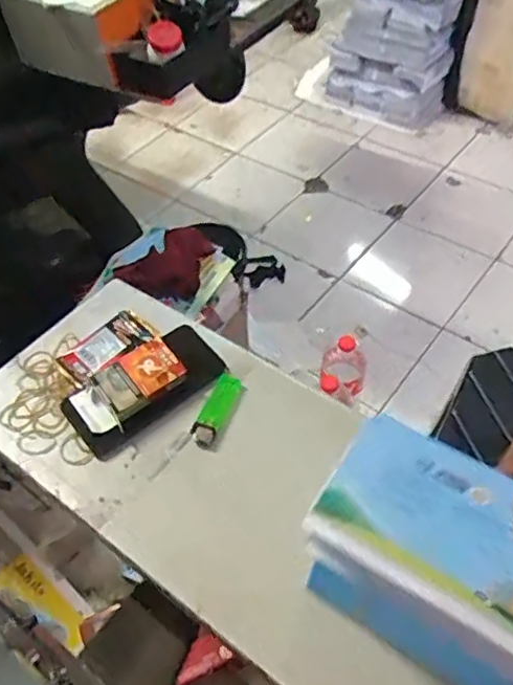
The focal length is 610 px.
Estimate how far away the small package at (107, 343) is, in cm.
66.2
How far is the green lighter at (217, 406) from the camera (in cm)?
60.8
